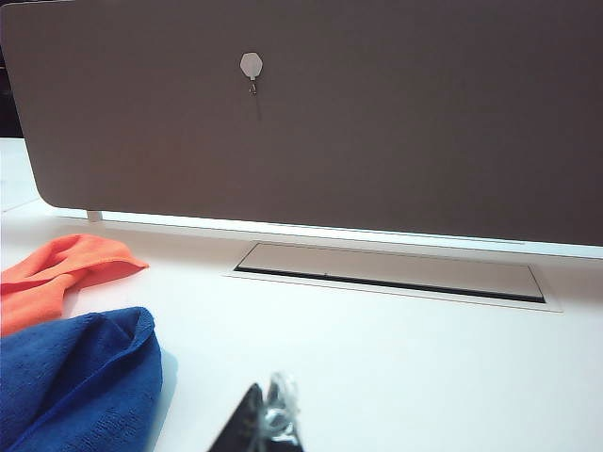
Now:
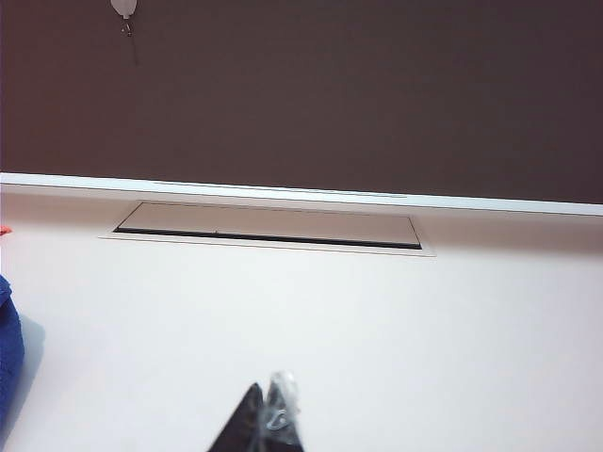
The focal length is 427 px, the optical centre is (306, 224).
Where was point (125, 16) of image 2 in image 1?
[252, 77]
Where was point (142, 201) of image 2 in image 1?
[258, 242]
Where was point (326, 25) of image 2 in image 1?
[440, 74]
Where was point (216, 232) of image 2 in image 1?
[326, 274]
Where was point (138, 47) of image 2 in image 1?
[263, 104]
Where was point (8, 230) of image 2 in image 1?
[147, 265]
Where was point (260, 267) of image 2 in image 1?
[370, 313]
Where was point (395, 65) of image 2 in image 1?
[514, 108]
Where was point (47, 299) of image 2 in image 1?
[180, 332]
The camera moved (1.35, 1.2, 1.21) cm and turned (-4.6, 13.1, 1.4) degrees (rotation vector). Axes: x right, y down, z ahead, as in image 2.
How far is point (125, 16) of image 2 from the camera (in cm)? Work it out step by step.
Match in image 1: (252, 77)
Lens distortion: small
Without the rotation = (252, 77) rotated by (4.6, -13.1, -1.4) degrees = (140, 30)
Parallax in x = 140 - 125 = 15 px
Pixels from centre = 140 - 306 = -166 px
Depth = (focal length × move right - pixels from centre × move ahead) / parallax = (427 × 1.35 - (-166) × 1.21) / 15 = (576.45 - (-200.86)) / 15 = 777.31 / 15 = 51.8 cm
